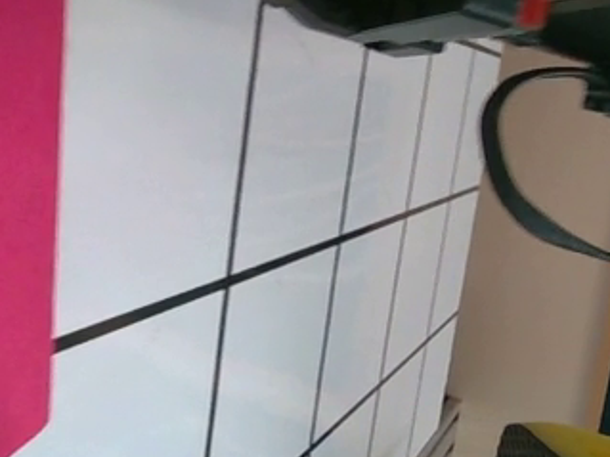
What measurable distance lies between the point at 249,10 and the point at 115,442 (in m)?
0.132

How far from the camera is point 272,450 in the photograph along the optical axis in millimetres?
315

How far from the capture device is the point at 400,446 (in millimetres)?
528

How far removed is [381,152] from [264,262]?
120 mm

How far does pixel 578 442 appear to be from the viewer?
8.9 cm

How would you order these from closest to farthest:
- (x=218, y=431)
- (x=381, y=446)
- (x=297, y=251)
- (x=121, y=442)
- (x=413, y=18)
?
(x=413, y=18)
(x=121, y=442)
(x=218, y=431)
(x=297, y=251)
(x=381, y=446)

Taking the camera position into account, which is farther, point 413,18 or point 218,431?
point 218,431

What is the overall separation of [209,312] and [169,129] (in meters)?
0.069

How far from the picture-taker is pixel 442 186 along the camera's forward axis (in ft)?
1.624

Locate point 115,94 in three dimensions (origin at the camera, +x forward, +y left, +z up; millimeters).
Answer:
(176, 45, 32)

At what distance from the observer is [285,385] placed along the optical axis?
31.5cm

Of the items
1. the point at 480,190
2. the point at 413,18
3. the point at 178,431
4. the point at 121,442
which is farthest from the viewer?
the point at 480,190

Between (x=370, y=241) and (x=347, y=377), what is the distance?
0.069 metres

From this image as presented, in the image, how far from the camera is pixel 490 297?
2.254 ft

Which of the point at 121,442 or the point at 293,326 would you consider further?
the point at 293,326

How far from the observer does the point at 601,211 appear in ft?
2.127

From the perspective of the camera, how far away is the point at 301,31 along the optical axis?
26.1 centimetres

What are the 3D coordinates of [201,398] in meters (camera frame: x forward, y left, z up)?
(0.249, 0.034, -0.055)

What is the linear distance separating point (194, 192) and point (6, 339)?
7.7 centimetres

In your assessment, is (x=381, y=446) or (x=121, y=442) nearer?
(x=121, y=442)

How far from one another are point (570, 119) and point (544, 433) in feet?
1.954

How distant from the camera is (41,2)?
14.6 cm

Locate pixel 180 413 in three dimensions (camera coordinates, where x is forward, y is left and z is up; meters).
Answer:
(0.238, 0.039, -0.058)
